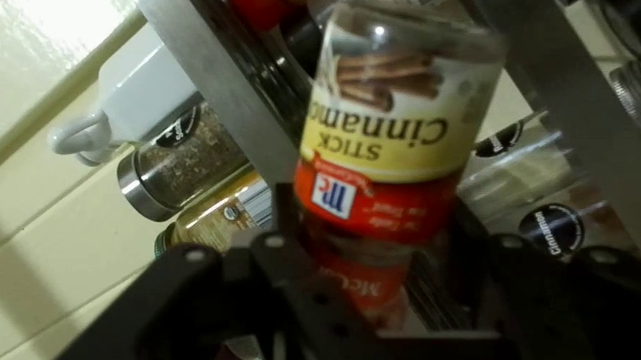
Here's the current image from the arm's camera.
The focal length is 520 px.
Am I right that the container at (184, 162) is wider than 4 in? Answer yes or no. No
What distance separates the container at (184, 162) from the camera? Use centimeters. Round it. 28 cm
